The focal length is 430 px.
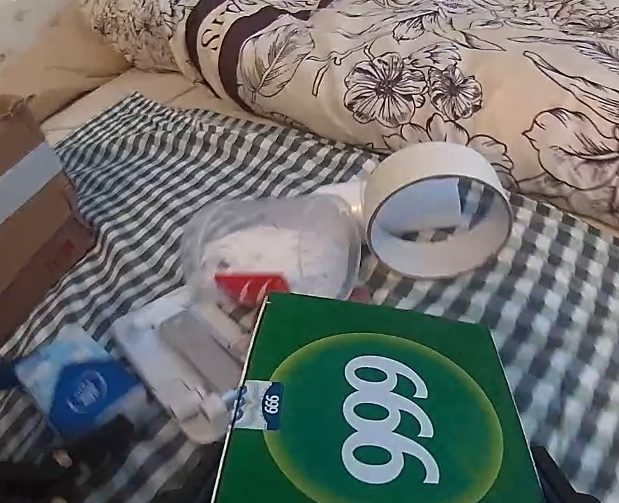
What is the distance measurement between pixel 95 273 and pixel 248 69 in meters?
0.240

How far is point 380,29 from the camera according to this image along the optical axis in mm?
371

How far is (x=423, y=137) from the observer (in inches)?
11.98

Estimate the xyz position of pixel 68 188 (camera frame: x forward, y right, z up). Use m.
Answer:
(0.312, -0.199, 0.060)

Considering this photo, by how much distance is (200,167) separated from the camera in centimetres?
40.0

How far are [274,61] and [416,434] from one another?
14.89 inches

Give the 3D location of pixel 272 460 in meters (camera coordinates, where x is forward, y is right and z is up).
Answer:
(0.083, -0.009, -0.043)

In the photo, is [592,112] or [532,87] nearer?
[592,112]

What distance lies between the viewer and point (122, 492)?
0.596 ft

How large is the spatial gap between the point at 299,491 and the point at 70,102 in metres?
0.911

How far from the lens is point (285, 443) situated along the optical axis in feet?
0.284

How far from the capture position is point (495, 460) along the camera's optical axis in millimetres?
83

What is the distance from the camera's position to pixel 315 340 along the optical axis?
117 millimetres

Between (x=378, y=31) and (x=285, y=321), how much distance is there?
1.138 feet

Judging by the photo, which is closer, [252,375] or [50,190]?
[252,375]

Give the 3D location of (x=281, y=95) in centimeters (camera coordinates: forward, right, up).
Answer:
(38.2, -2.9, 14.5)

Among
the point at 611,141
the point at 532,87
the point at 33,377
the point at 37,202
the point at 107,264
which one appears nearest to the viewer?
the point at 33,377

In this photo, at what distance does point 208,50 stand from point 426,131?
288 mm

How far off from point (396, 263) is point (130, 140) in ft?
1.156

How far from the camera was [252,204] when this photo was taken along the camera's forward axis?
0.240 metres

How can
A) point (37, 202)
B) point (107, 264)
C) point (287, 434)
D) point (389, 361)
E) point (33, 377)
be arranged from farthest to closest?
point (107, 264) > point (37, 202) > point (33, 377) > point (389, 361) > point (287, 434)

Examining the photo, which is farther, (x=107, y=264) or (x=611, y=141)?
(x=107, y=264)

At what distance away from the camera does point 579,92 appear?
0.771 ft
